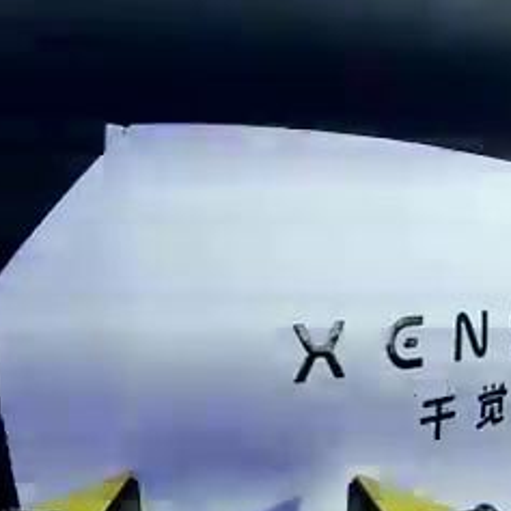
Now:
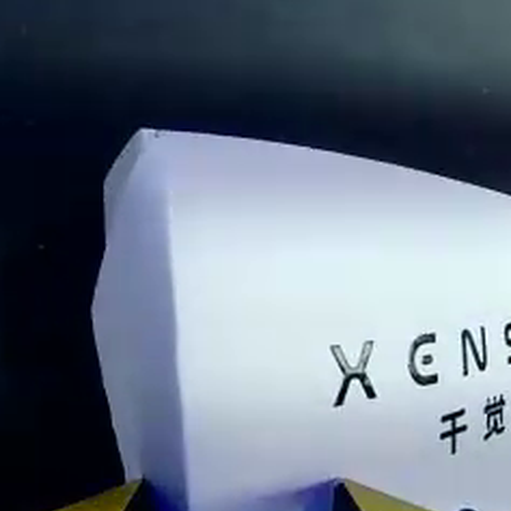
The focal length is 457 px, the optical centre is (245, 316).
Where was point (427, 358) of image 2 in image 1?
[411, 342]
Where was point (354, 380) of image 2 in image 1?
[319, 359]
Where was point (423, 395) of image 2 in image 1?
[403, 379]
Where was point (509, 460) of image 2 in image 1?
[508, 451]
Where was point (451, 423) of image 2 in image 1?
[436, 409]
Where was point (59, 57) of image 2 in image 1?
[76, 52]
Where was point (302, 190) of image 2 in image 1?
[273, 179]
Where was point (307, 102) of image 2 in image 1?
[323, 75]
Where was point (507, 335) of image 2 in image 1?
out of view
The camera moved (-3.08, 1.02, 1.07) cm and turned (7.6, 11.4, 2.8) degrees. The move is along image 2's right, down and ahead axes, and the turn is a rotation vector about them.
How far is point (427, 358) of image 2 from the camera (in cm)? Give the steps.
In image 1: (411, 342)
Lens distortion: too large to triangulate
Estimated depth ≈ 12.2 cm
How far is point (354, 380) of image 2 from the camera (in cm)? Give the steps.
In image 1: (319, 359)
Lens distortion: small
With the camera's turn undone = (319, 359) rotated by (-7.6, -11.4, -2.8) degrees = (231, 419)
Parallax in x = 231 - 354 = -123 px
Pixels from centre = 231 - 245 = -14 px
Depth = (focal length · move right - pixels from centre · move ahead) / parallax = (457 · (-3.08) - (-14) · 1.07) / (-123) = (-1407.56 - (-14.98)) / (-123) = -1392.58 / (-123) = 11.3 cm
